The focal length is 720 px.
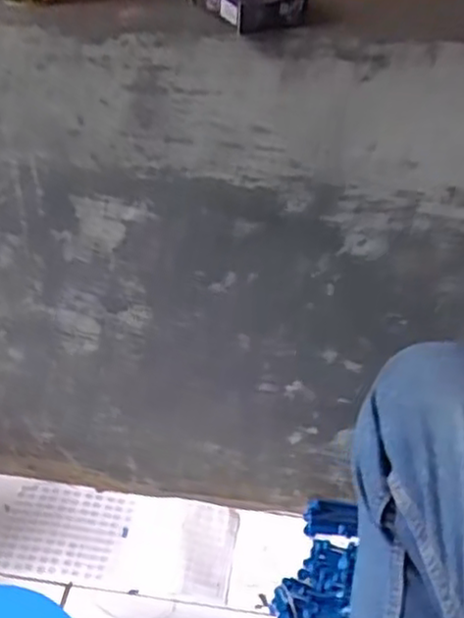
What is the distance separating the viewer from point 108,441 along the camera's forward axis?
2.633 feet

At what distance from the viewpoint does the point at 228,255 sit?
0.642 m

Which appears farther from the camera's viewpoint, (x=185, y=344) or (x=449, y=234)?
(x=185, y=344)

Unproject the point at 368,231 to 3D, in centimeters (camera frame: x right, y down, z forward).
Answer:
(10.7, -5.9, 60.5)

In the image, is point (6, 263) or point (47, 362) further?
point (47, 362)

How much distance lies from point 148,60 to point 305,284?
0.715 feet

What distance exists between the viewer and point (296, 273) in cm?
63.9

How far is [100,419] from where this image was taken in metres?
0.785

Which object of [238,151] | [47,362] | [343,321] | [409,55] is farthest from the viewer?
[47,362]

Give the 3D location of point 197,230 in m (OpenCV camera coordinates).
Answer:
(-0.030, -0.064, 0.634)

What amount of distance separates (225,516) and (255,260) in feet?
1.092

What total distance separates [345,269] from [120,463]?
364 mm

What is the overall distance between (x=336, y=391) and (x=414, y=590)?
25.0cm

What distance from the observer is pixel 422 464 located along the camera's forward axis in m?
0.473

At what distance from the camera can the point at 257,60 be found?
54.1 centimetres

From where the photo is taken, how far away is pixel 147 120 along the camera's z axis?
1.910 ft

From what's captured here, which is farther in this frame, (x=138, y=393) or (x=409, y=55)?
(x=138, y=393)

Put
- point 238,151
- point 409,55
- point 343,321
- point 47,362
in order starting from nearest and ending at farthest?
point 409,55, point 238,151, point 343,321, point 47,362

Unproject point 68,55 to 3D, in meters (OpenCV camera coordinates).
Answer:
(-0.121, -0.182, 0.562)

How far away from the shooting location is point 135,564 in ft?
2.523

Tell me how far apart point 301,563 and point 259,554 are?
0.048m

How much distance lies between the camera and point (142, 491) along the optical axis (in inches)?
33.28

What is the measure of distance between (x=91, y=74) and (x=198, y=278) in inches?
7.32
